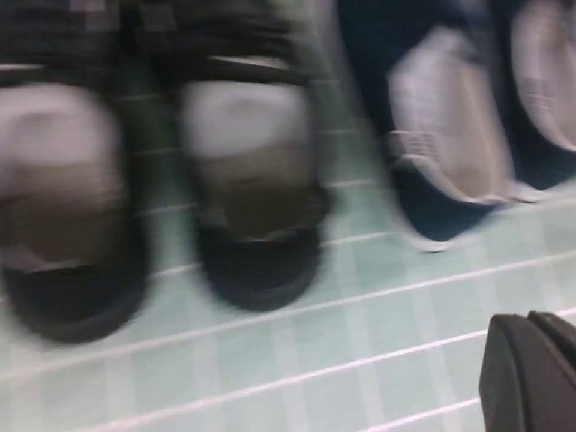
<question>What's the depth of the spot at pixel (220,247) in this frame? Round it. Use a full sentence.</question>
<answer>From where the picture was taken, the spot at pixel (220,247) is about 0.32 m away.</answer>
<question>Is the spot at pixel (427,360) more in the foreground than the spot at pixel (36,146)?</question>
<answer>No.</answer>
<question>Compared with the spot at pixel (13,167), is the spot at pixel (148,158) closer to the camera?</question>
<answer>No.</answer>
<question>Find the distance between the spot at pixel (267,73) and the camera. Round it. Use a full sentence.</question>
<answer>The estimated depth of the spot at pixel (267,73) from the camera is 0.31 m.</answer>
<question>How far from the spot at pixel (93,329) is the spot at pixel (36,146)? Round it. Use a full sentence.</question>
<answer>Measured in 3D, the distance from the spot at pixel (36,146) to the spot at pixel (93,329) is 0.10 m.</answer>
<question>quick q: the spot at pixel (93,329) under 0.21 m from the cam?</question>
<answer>No.</answer>
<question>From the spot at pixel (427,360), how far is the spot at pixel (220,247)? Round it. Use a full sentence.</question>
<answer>Between the spot at pixel (427,360) and the spot at pixel (220,247), the distance is 0.16 m.</answer>
